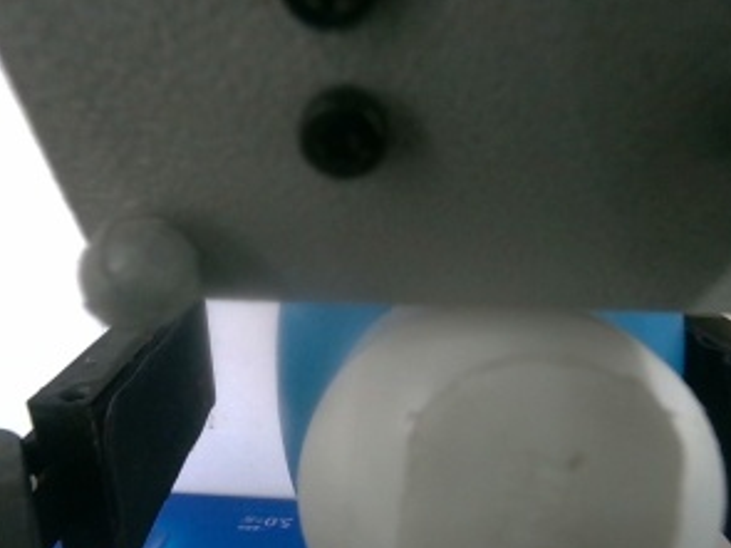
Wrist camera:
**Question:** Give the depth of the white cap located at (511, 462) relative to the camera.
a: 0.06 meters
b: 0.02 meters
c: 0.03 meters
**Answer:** a

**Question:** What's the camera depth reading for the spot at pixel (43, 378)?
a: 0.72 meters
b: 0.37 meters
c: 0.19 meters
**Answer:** b

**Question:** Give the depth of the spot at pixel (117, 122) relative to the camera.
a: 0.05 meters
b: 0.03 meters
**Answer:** a

